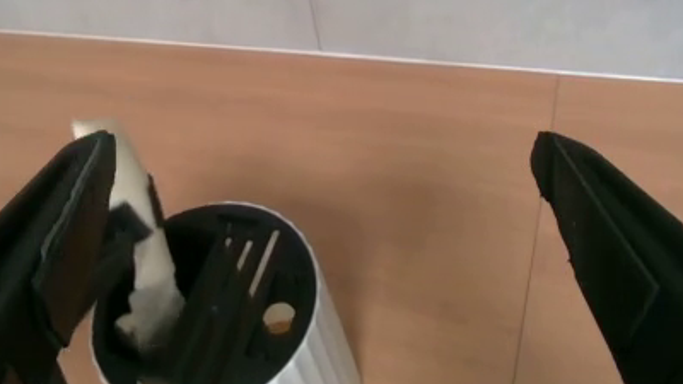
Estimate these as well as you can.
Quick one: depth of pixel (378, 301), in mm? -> 570 mm.
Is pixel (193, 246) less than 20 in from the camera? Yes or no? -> Yes.
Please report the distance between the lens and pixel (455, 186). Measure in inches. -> 25.7 in.
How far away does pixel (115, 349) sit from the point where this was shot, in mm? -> 342 mm.
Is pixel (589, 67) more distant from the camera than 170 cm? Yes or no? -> No.
